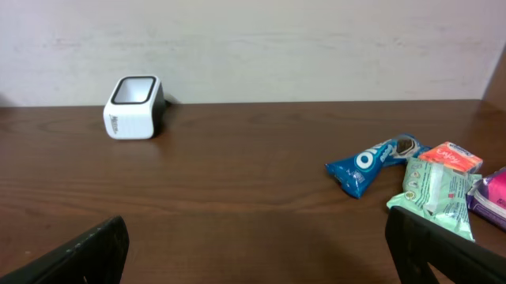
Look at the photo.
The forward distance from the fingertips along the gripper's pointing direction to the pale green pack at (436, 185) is 18.3 cm.
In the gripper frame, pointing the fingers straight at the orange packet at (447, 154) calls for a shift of 28.3 cm to the right and 10.0 cm down.
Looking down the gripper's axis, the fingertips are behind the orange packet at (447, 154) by 25.8 cm.
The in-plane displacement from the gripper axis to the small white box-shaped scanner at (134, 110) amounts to 20.8 cm to the left and 6.7 cm down.
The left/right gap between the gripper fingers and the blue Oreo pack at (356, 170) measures 13.9 cm to the right.
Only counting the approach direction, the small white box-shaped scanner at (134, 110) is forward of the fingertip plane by 36.1 cm.
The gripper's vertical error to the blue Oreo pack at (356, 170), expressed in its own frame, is 10.7 cm down.
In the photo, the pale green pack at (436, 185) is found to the right of the gripper.
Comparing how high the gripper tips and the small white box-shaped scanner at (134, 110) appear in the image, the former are lower.
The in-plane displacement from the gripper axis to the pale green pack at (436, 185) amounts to 22.0 cm to the right and 10.3 cm down.
